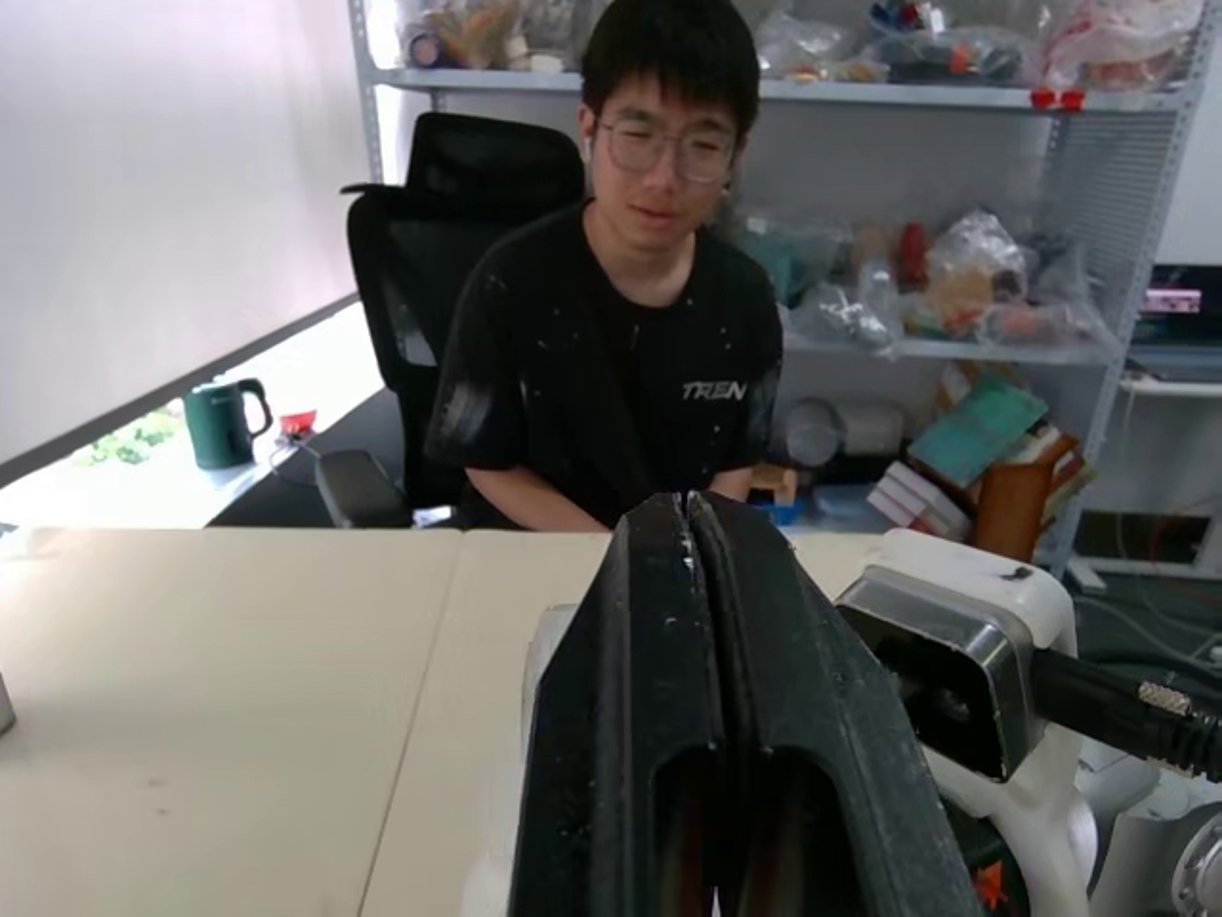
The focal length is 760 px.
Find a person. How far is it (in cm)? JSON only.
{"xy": [650, 362], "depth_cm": 87.7}
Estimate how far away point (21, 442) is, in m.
0.848
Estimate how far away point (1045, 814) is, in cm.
17.1
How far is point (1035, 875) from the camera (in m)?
0.169
